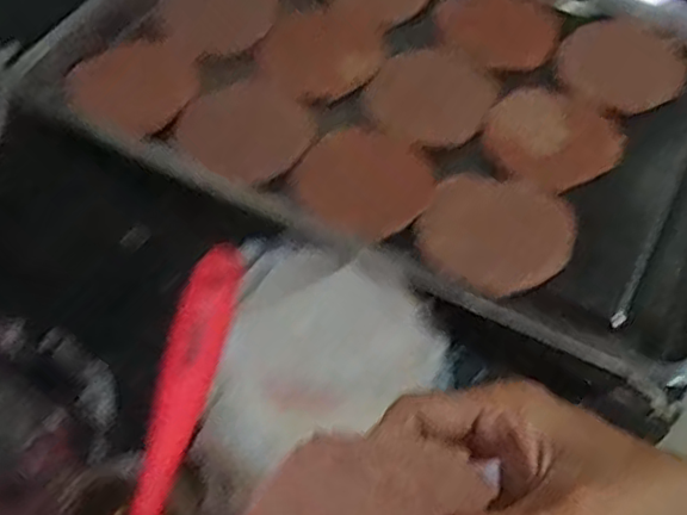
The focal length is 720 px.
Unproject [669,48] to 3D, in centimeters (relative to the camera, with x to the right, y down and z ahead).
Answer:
(29.4, -18.9, 62.9)

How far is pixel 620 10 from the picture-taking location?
640mm

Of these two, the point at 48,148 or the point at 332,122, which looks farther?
the point at 332,122

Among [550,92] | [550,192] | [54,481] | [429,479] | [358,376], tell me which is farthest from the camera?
[550,92]

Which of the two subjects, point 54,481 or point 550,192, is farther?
point 550,192

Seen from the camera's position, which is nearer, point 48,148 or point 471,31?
point 48,148

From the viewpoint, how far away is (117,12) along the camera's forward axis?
2.386 feet

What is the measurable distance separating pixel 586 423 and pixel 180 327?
0.580 feet

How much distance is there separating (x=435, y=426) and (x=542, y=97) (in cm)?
42.7

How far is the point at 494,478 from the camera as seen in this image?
9.71 inches

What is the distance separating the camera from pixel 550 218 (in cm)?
52.9

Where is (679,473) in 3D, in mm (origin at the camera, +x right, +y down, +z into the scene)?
(115, 74, 239)

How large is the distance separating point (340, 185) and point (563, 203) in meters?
0.175

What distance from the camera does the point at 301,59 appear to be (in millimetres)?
652

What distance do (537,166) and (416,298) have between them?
16.3 cm

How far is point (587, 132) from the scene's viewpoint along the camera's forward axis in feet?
1.936

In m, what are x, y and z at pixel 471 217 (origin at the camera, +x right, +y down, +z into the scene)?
(0.097, -0.030, 0.538)

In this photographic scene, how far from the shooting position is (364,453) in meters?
0.233

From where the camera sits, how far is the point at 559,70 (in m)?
0.617

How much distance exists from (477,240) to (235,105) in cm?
24.6

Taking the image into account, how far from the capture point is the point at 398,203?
1.849 ft

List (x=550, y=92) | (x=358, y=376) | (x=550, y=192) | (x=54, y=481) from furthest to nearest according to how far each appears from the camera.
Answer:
(x=550, y=92)
(x=550, y=192)
(x=358, y=376)
(x=54, y=481)

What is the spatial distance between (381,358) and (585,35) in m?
0.349
